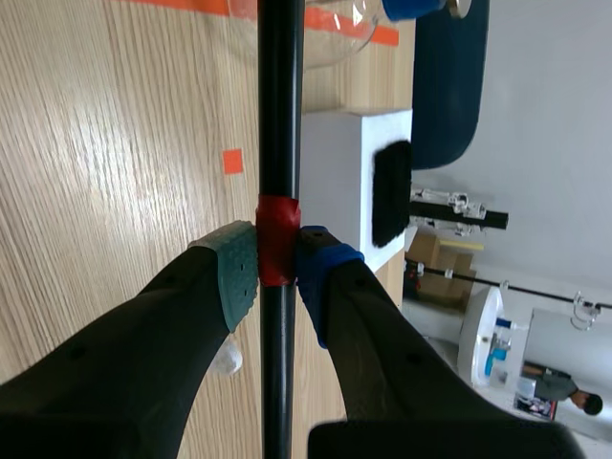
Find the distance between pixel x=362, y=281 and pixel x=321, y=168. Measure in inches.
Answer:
10.2in
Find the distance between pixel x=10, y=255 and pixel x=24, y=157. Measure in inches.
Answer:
1.9in
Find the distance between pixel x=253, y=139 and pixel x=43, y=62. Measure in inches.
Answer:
6.1in
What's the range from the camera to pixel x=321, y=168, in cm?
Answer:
33.9cm
